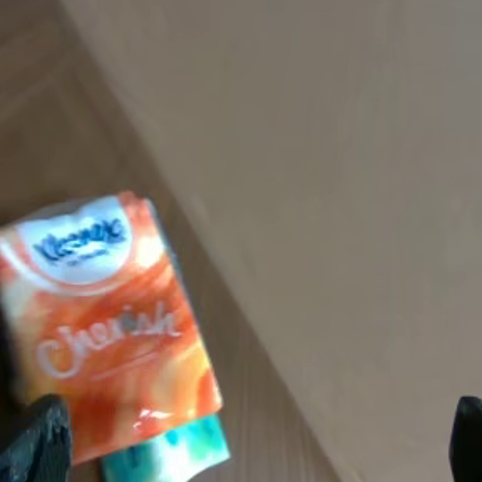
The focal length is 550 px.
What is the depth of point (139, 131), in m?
0.340
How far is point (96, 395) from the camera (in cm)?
15.6
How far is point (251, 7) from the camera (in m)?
0.288
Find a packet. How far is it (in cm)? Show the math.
Location: (107, 350)
Endpoints: (13, 353), (184, 296)
Size in the image = √((184 − 13)² + (353 − 296)²) = 180 px
True size ≈ 5.2 cm
Distance from the camera = focal length × true size / size in the image = 550 × 5.2 / 180 = 15.9 cm
